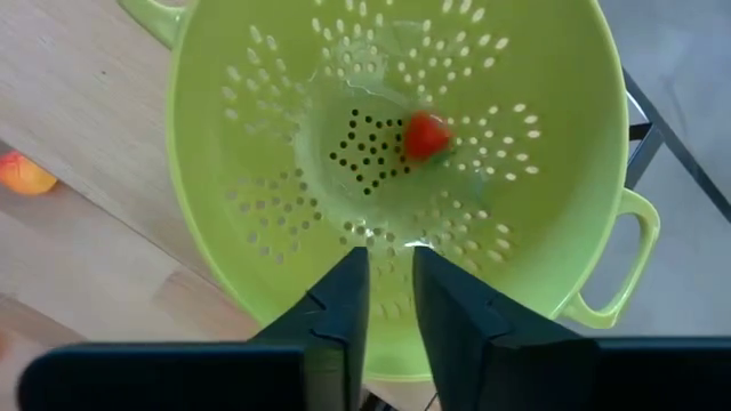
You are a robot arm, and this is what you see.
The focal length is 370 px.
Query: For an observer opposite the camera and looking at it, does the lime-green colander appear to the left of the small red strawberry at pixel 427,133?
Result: no
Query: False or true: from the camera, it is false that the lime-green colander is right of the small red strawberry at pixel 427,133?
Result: true
